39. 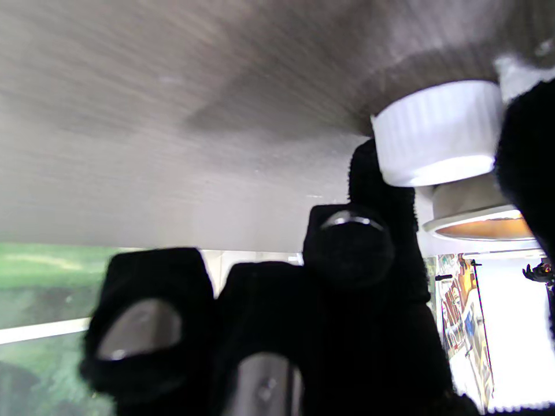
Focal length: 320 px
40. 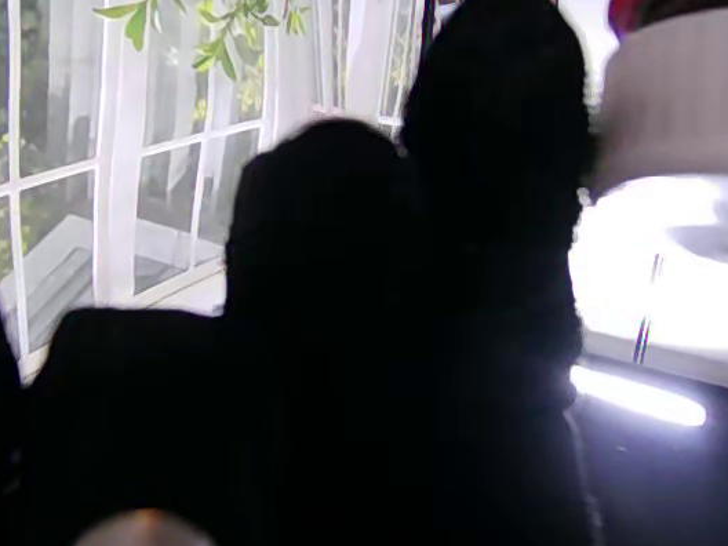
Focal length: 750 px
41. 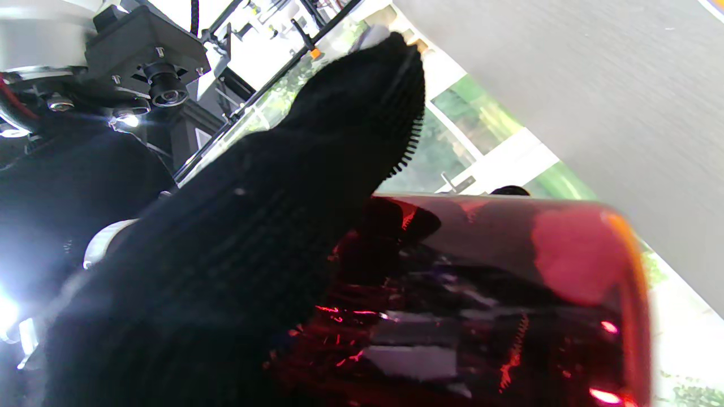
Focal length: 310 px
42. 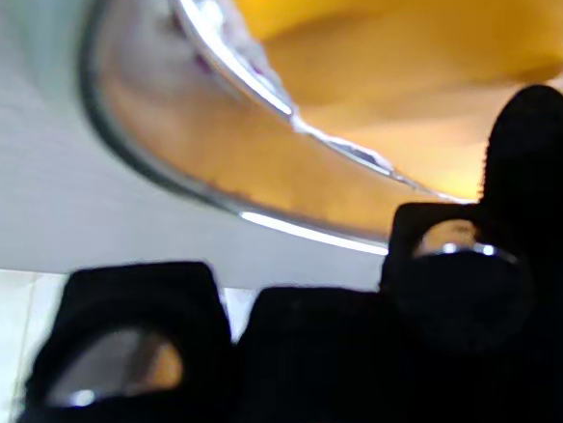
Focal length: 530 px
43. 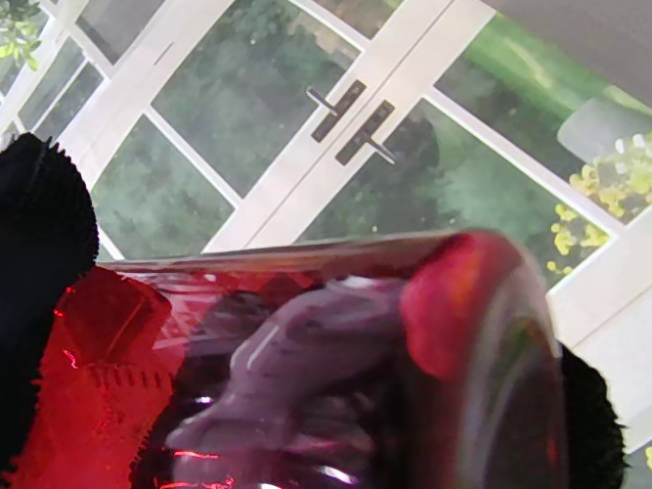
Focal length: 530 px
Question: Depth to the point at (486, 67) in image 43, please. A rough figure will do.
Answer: 56 centimetres

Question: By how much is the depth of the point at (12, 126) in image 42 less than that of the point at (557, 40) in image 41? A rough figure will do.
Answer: 19 centimetres

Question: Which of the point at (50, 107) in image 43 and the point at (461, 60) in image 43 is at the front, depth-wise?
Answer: the point at (461, 60) in image 43

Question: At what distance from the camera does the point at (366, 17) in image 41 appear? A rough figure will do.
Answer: 82 centimetres

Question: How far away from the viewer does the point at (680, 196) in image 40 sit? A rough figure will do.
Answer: 11 centimetres

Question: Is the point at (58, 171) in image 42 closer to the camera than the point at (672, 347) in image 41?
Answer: yes

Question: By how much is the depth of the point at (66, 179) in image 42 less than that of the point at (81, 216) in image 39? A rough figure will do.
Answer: 3 centimetres

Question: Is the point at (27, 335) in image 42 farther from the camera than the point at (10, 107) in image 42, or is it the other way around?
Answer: the point at (27, 335) in image 42

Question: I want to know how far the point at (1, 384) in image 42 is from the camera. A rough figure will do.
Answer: 38 centimetres

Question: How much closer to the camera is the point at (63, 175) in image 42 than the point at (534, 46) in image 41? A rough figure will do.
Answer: 19 centimetres

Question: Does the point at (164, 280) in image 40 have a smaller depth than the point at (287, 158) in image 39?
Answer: no

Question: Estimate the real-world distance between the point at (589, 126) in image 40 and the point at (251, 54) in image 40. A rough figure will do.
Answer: 80 centimetres

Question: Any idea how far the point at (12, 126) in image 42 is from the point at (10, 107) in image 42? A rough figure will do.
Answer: 1 centimetre

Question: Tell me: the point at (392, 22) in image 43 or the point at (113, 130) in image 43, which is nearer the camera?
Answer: the point at (392, 22) in image 43

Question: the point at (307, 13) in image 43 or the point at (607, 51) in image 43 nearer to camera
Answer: the point at (607, 51) in image 43

